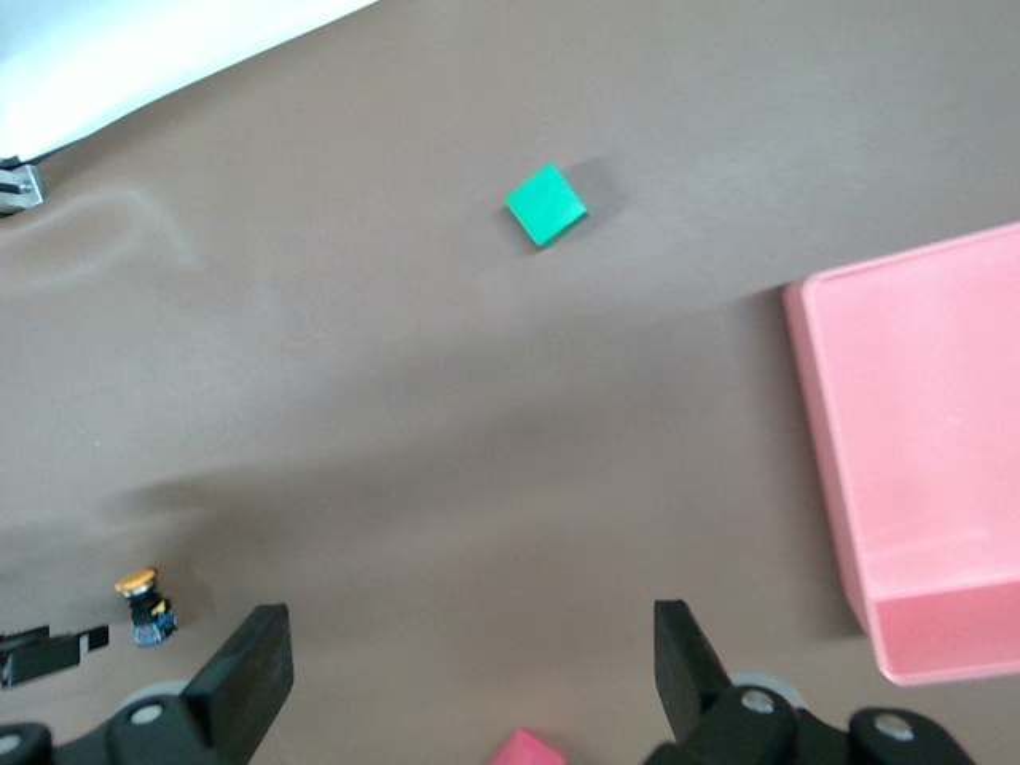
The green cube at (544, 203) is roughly 1.9 in across.
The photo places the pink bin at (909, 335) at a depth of 20.1 in.
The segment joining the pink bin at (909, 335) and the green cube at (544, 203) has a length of 12.7 in.
